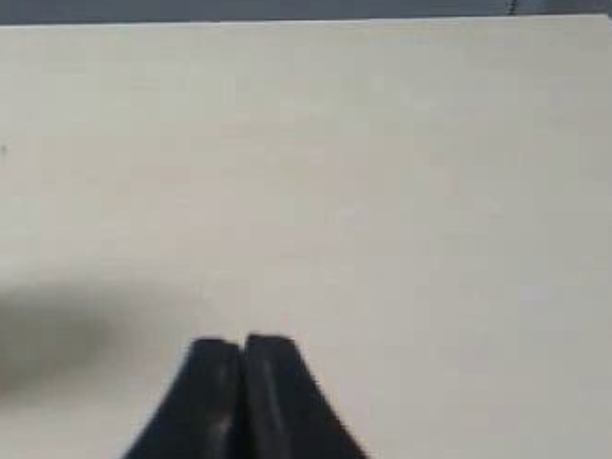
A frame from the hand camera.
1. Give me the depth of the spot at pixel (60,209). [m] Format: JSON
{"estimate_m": 0.470}
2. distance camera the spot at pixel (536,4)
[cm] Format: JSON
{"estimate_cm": 103.7}
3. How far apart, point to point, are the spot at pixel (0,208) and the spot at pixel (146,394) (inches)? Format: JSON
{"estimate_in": 6.1}
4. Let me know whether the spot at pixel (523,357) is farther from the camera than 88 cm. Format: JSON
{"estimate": false}
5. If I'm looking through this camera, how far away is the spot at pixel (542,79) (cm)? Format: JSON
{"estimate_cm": 62.8}
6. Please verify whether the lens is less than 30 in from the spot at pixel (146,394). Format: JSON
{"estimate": true}
